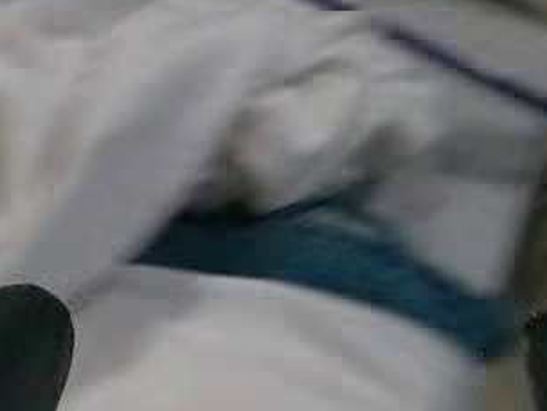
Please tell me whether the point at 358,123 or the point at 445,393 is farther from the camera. the point at 358,123
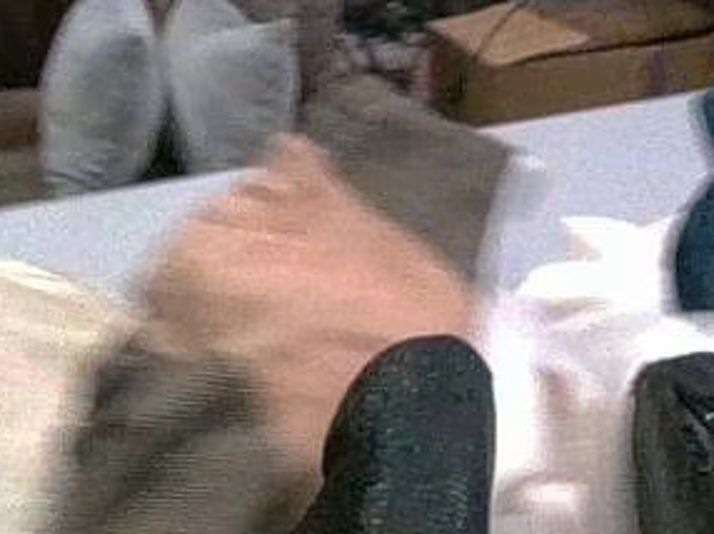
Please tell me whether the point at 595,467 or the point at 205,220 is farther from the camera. the point at 205,220
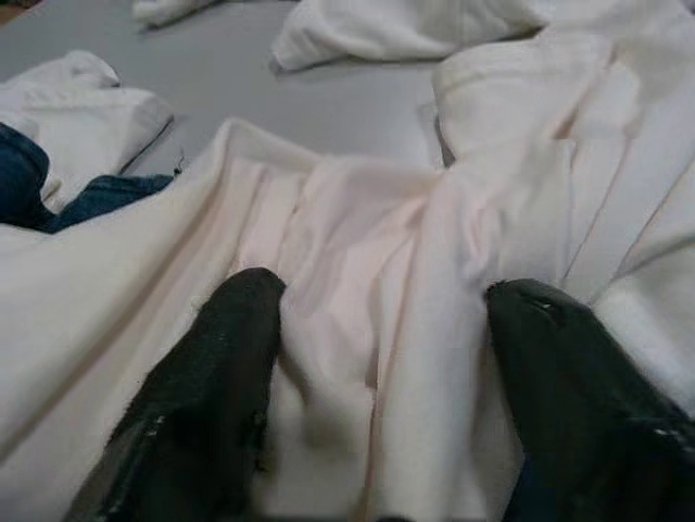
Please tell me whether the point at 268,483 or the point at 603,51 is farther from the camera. the point at 603,51
